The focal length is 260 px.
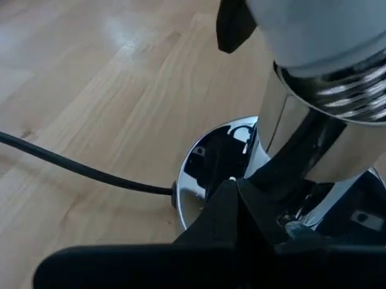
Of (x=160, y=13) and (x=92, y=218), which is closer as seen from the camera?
(x=92, y=218)

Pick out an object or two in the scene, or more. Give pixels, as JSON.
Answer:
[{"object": "black cord", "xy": [49, 157]}]

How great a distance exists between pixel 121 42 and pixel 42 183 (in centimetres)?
14.5

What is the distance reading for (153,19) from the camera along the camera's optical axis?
0.264m

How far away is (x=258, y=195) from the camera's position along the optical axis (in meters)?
0.087

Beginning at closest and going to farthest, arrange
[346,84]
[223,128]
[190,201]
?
1. [346,84]
2. [190,201]
3. [223,128]

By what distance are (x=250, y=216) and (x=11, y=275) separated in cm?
10.2

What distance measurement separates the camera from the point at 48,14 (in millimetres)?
269

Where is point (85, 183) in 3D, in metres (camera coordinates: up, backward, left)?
(-0.020, -0.139, 0.055)

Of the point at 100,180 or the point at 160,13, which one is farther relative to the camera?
the point at 160,13

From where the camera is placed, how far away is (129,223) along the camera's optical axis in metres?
0.124

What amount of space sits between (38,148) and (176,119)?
0.080 meters

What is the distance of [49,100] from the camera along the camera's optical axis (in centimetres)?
18.2

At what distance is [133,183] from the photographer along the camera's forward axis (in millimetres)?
132

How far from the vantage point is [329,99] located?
0.073 meters

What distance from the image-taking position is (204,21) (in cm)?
26.5

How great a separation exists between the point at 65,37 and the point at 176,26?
0.100 meters

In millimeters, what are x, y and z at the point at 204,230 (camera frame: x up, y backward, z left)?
(-21, -65, -3)
